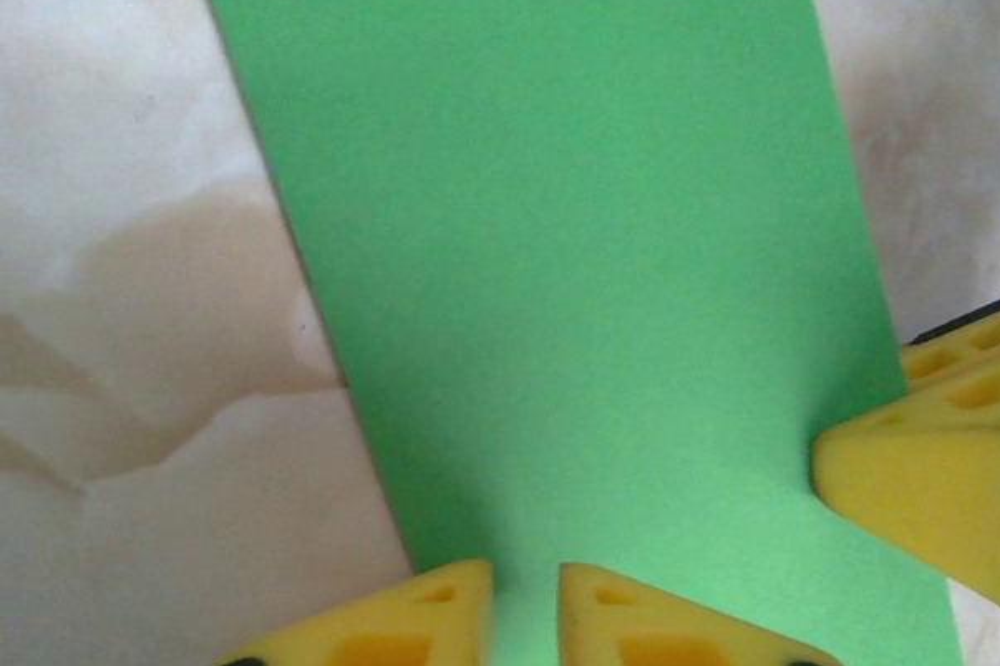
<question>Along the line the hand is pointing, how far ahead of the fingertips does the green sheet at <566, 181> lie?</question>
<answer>Roughly 1.3in ahead of the tips.</answer>
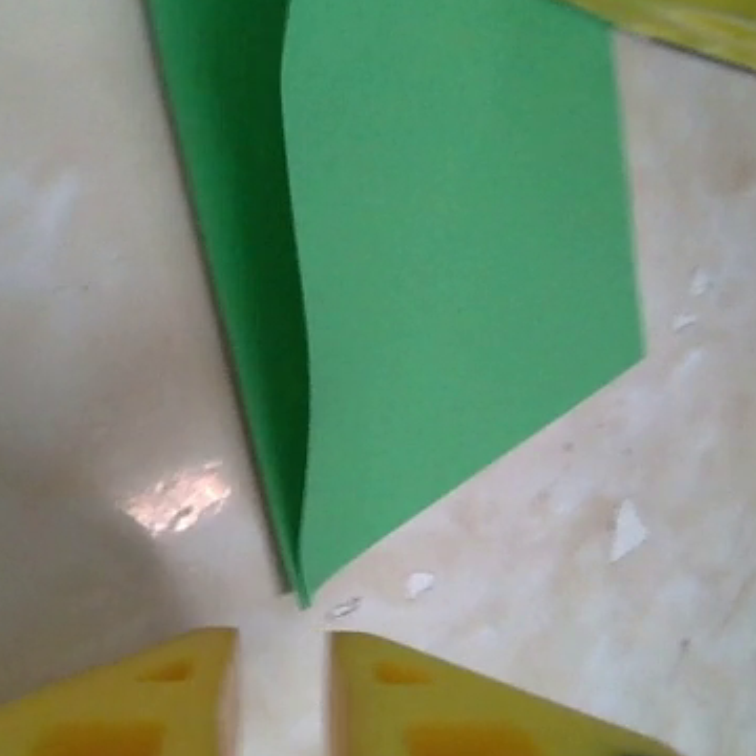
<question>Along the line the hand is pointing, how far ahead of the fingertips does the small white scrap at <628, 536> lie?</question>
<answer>Roughly 2.7in ahead of the tips.</answer>
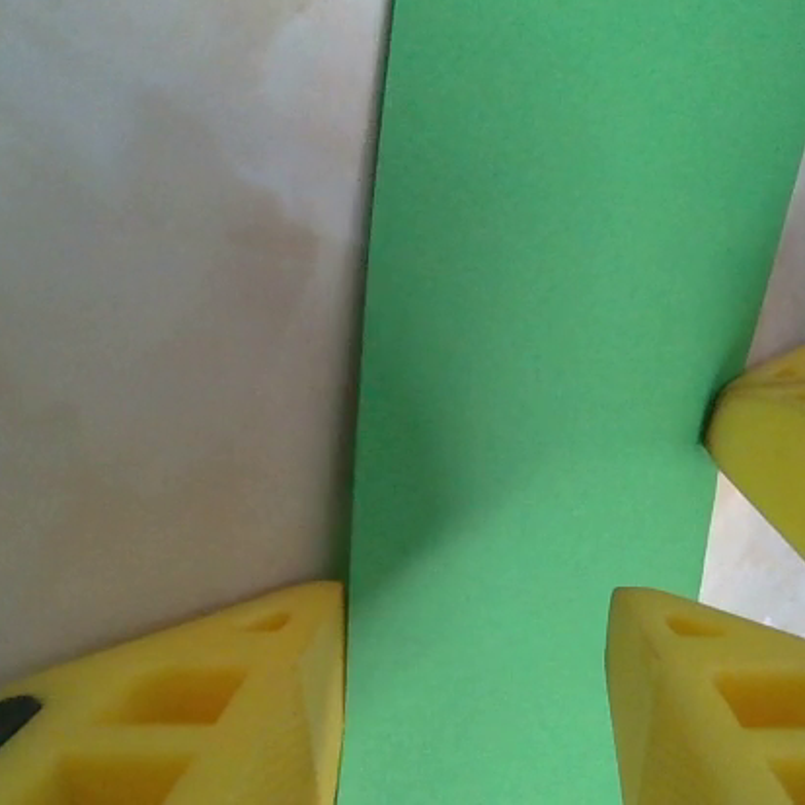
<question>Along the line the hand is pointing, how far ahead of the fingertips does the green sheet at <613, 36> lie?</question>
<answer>Roughly 1.7in ahead of the tips.</answer>
